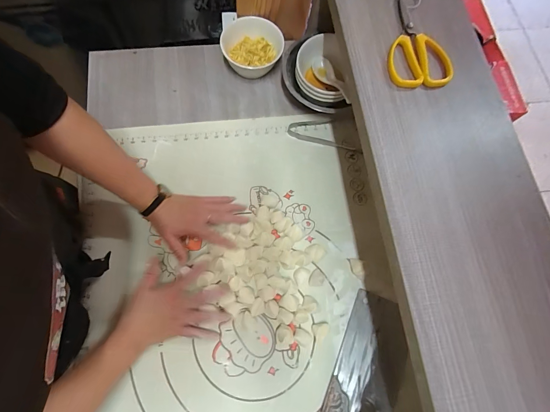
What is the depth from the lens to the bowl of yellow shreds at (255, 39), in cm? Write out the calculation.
Edges: (220, 47), (284, 47)
True size parallel to the image plane ≈ 13.1 cm
Apparent size = 284 - 220 = 64 px
Focal length ≈ 290 px
Distance from the camera = focal length × true size / apparent size = 290 × 13.1 / 64 = 59.4 cm
